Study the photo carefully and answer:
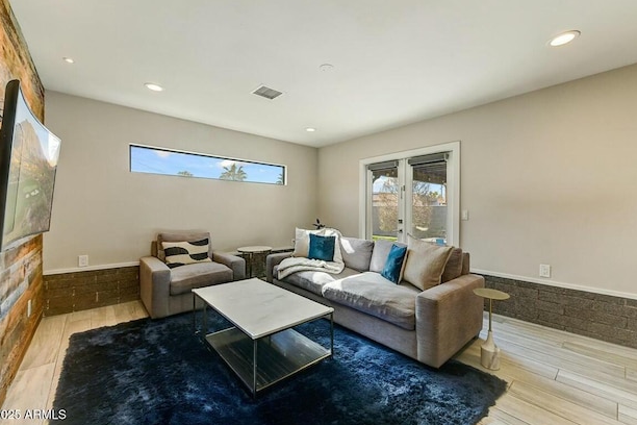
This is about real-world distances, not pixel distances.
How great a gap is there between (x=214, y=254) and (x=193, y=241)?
14.2 inches

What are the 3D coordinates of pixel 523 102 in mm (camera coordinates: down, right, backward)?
(-1201, 2239, -2897)

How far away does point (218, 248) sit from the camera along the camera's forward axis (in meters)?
4.22

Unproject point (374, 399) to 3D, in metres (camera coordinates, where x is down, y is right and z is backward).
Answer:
(1.18, 0.35, -1.70)

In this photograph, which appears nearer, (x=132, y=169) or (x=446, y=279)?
(x=446, y=279)

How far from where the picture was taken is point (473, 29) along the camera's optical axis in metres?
1.89

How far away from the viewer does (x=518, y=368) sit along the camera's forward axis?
6.67ft

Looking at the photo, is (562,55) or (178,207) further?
(178,207)

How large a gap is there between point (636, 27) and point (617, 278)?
2026mm

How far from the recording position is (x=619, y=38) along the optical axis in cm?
196

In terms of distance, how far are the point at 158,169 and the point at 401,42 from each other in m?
3.33

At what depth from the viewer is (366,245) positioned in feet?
11.1

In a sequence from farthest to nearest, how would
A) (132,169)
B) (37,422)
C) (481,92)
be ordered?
(132,169)
(481,92)
(37,422)

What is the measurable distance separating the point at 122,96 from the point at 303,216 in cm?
324

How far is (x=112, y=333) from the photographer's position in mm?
2584

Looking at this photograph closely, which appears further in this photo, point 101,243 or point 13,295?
point 101,243

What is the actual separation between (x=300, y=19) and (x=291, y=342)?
2.46 meters

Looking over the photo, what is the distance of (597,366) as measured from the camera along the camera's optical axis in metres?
2.05

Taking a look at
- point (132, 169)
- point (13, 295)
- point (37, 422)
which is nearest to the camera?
point (37, 422)

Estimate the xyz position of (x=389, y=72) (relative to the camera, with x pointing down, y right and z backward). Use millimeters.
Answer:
(-1302, 664, -2487)

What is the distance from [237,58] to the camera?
7.56 ft

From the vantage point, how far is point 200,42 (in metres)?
2.09

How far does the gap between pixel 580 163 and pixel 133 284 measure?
5.19 metres
